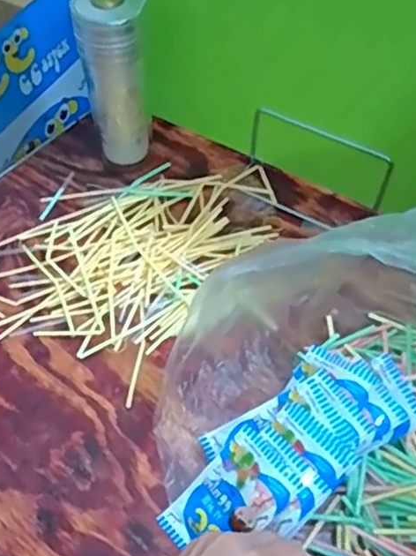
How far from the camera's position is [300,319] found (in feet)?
1.827

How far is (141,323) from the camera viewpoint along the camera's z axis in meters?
0.574

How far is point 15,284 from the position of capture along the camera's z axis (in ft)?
1.983

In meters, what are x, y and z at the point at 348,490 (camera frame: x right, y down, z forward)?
(0.108, 0.163, 0.473)

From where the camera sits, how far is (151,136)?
71.4cm

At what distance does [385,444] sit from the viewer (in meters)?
0.484

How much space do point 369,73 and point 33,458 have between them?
0.757m

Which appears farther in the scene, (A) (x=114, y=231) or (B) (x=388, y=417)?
(A) (x=114, y=231)

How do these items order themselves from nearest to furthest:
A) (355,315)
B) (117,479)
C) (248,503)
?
(248,503) → (117,479) → (355,315)

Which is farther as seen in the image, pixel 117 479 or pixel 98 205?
pixel 98 205

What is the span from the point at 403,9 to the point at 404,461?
27.35 inches

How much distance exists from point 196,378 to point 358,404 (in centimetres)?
13.2

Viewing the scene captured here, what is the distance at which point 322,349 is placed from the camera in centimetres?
54.6

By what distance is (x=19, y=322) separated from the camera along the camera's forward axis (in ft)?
1.898

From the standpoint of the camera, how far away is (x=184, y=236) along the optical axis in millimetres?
631

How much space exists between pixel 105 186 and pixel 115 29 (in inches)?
7.04

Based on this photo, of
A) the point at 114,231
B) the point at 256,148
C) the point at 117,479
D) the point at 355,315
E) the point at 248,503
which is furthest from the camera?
the point at 256,148

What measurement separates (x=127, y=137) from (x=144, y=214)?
85 mm

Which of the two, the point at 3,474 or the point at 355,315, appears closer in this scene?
the point at 3,474

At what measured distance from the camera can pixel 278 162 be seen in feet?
2.334

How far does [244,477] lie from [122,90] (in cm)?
39.5

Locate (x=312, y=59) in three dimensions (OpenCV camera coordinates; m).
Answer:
(0.149, -0.315, 0.924)

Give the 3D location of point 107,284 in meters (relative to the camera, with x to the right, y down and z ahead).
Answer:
(-0.098, 0.007, 0.597)
